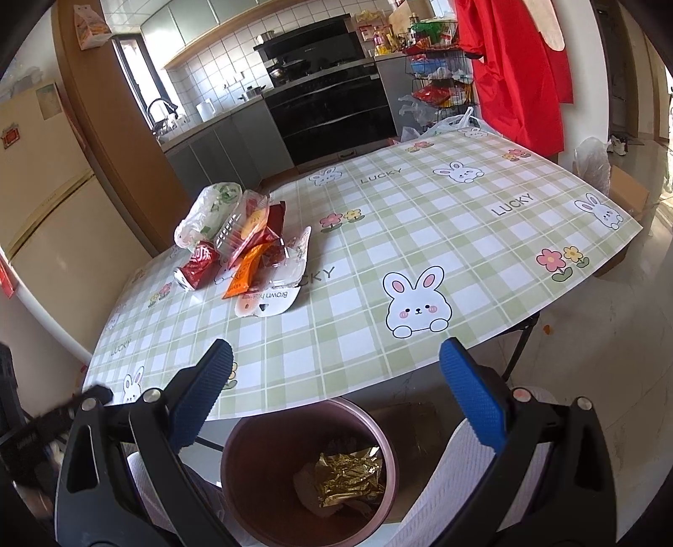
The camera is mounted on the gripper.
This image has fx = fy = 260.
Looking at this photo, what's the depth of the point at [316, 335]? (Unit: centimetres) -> 28.7 cm
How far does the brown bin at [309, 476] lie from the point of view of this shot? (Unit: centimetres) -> 39.1 cm
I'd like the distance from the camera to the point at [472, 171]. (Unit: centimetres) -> 43.5 cm
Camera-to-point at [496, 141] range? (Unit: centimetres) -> 50.7 cm
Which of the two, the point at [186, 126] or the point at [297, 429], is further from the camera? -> The point at [186, 126]
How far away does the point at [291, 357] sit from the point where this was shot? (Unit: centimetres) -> 27.6 cm
